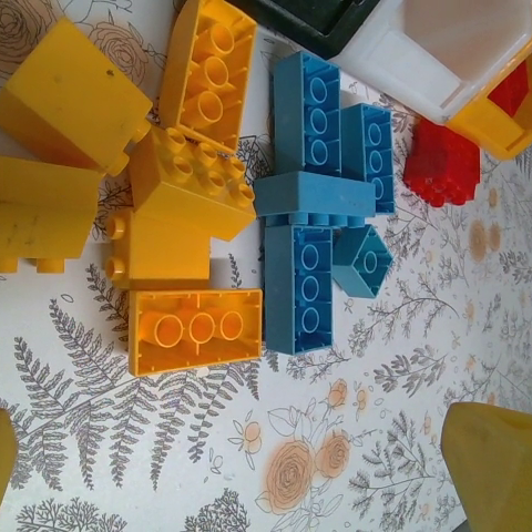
[request] Moving forward 4 centimetres along where it's aimed, does the hand stay short of the orange-yellow brick at pixel [69, 104]?
A. Yes
B. No
[reply] A
[request] How far apart are the jaw tips and the white bin at pixel [431, 33]?
A. 57 centimetres
B. 32 centimetres
[reply] B
[request] To point directly at the orange-yellow brick at pixel [69, 104], which way does the arm need to shift in the wrist camera view, upward or downward?
A. up
B. down
[reply] A
[request] Am I to the right of the orange-yellow brick at pixel [69, 104], meaning I should slide left?
A. Yes
B. No
[reply] A
